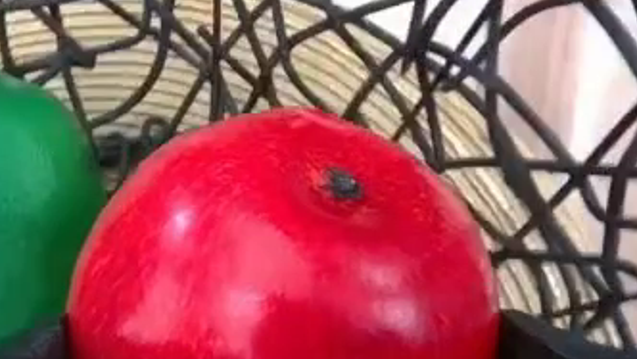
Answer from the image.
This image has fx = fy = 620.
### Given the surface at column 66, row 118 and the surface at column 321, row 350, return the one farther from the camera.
the surface at column 66, row 118

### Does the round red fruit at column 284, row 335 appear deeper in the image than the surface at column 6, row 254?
nope

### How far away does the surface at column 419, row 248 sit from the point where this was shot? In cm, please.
9.8 cm

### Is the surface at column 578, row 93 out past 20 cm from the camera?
yep

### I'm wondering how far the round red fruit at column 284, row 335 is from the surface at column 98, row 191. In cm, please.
9.5 cm

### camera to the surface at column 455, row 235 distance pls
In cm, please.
10.5 cm

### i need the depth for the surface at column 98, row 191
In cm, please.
16.3 cm

